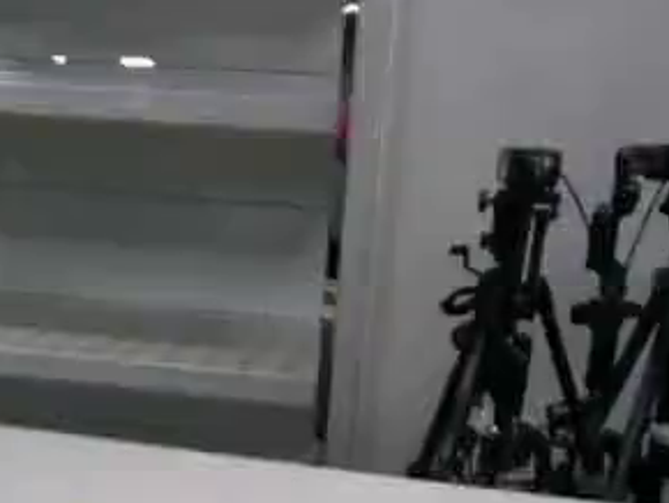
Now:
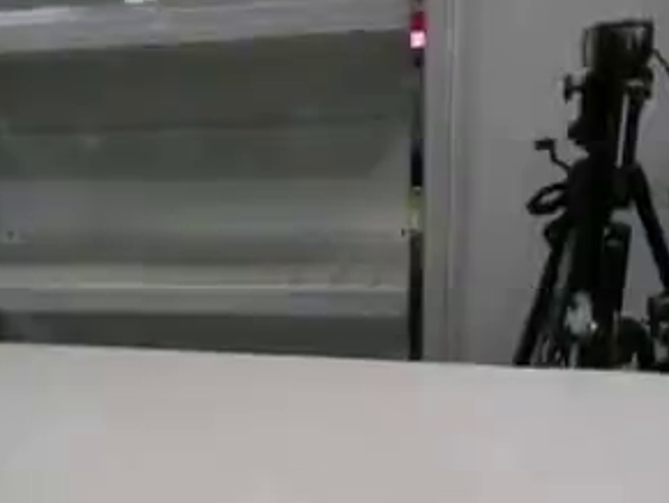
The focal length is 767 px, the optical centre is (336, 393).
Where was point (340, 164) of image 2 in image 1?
[262, 248]
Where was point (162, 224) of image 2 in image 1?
[79, 288]
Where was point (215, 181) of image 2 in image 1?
[137, 251]
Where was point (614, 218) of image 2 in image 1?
[518, 328]
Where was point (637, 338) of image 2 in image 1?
[535, 442]
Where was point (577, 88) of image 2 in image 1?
[491, 202]
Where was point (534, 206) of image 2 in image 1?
[447, 305]
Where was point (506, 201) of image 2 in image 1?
[420, 299]
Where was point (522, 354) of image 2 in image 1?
[428, 447]
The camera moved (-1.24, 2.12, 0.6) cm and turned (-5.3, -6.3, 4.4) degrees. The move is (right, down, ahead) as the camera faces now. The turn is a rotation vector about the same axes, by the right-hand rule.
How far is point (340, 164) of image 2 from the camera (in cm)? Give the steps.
Same point in image 1: (262, 248)
Lens distortion: small
Corrected for the turn = (262, 248) rotated by (5.3, 6.3, -4.4) degrees = (332, 177)
Parallax in y = 177 − 164 = 13 px
Pixels from centre = 177 − 393 = -216 px
Depth = (focal length × move down − pixels from centre × move ahead) ÷ parallax = (767 × 2.12 − (-216) × 0.6) ÷ 13 = (1626.04 − (-129.6)) ÷ 13 = 1755.64 ÷ 13 = 135.0 cm
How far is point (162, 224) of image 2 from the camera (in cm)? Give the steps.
Same point in image 1: (79, 288)
Lens distortion: small
Corrected for the turn = (79, 288) rotated by (5.3, 6.3, -4.4) degrees = (157, 236)
Parallax in y = 236 − 224 = 12 px
Pixels from centre = 236 − 393 = -157 px
Depth = (focal length × move down − pixels from centre × move ahead) ÷ parallax = (767 × 2.12 − (-157) × 0.6) ÷ 12 = (1626.04 − (-94.2)) ÷ 12 = 1720.24 ÷ 12 = 143.4 cm
